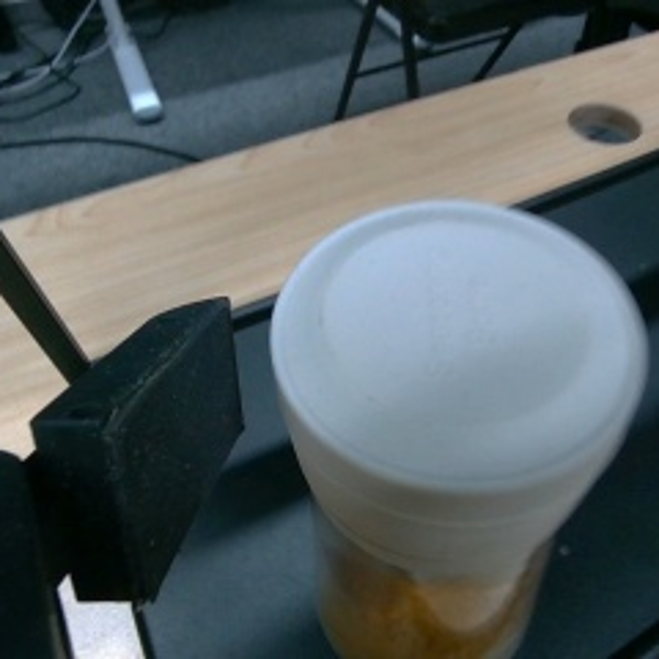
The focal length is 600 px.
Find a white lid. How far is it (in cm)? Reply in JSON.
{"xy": [457, 336], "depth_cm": 8.6}
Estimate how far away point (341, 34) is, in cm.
180.9
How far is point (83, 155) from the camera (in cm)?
140.0
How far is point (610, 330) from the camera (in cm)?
8.8
